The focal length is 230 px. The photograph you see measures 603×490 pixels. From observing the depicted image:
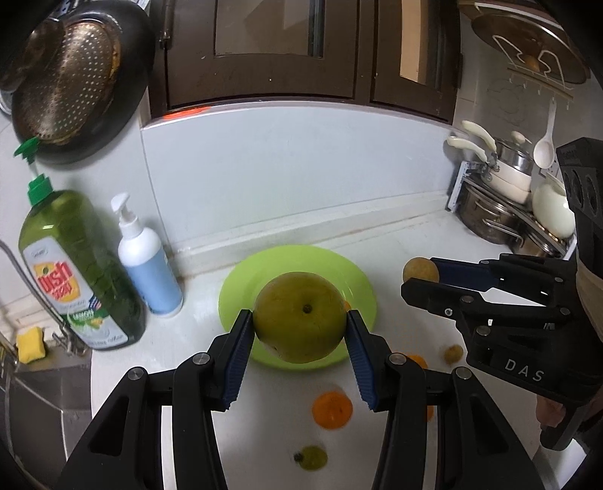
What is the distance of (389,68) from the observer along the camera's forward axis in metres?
0.345

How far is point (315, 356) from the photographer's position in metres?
0.101

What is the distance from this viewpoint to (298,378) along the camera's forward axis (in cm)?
24.3

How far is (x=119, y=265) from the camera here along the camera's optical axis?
0.772ft

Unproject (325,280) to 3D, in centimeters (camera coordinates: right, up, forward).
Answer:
(1.4, -1.3, 11.6)

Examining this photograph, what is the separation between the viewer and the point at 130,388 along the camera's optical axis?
0.174 ft

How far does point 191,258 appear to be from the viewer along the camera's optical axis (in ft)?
1.137

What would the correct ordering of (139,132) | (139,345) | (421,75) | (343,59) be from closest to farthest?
(139,132)
(139,345)
(343,59)
(421,75)

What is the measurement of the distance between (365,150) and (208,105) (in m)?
0.281

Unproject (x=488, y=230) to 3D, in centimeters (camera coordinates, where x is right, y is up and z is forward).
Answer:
(51.4, 7.0, 46.7)

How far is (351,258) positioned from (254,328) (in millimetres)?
329

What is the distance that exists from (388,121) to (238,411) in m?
0.507

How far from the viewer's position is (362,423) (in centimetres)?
19.8

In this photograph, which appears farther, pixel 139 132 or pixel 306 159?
pixel 306 159

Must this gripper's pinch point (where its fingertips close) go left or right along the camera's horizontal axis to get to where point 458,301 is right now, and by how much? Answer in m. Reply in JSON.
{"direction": "right", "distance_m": 0.086}

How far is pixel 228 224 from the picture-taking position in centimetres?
35.8

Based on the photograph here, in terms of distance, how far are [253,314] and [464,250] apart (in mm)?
538

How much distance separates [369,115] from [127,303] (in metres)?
0.475

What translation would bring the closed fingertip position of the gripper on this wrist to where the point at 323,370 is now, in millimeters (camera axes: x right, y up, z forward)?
(30, -102, 122)

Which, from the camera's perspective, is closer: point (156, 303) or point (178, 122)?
point (178, 122)

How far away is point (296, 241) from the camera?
0.423m

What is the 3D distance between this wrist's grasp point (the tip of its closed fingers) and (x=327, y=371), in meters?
0.163

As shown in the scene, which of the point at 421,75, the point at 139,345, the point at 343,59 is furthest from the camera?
the point at 421,75

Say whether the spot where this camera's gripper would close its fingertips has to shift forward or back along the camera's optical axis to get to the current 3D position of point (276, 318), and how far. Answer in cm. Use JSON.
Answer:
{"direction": "back", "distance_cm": 3.3}

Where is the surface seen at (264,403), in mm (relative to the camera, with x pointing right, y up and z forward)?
(-38, -163, 218)

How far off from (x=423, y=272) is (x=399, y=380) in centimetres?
9.5
